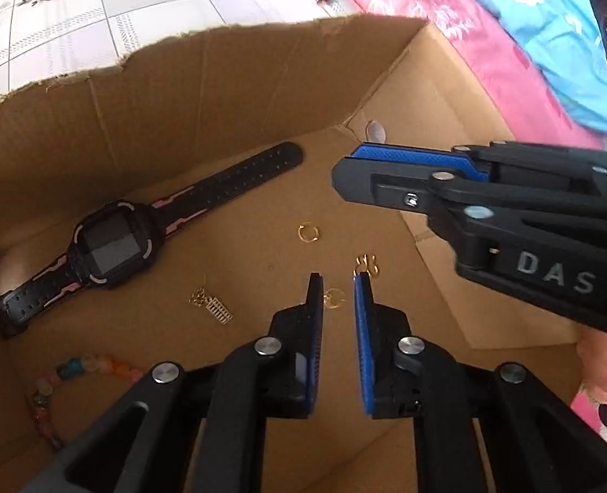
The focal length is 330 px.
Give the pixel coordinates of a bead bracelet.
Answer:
(84,369)

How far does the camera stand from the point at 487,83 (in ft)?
0.941

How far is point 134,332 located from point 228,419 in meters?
0.132

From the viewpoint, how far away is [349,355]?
0.203 m

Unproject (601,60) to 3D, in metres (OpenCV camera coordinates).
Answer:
(0.531, -0.315, 0.335)

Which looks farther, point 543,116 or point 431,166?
point 543,116

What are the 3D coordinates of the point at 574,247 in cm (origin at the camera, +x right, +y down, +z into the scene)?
(5.6, 0.2, 5.2)

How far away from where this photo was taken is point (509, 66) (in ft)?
1.114

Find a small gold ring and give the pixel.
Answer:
(334, 299)

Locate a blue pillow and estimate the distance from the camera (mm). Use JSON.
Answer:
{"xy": [525, 4], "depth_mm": 326}

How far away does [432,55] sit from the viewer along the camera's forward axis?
153mm

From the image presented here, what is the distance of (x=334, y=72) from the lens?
0.539ft

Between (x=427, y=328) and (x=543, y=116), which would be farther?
(x=543, y=116)

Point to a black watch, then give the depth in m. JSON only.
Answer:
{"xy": [117, 245], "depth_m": 0.159}

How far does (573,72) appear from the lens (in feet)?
1.175

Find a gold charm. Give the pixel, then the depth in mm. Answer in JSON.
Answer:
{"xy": [210, 303], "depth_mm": 183}

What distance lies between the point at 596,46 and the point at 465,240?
2.193 feet

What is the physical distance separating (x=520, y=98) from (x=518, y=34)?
0.192 m

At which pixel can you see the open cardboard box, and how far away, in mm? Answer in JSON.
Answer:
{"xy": [229, 37], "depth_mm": 105}

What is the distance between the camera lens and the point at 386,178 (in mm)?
115

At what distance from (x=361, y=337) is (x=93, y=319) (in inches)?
6.00

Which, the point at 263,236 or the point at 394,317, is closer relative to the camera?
the point at 394,317

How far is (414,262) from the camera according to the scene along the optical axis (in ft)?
0.774
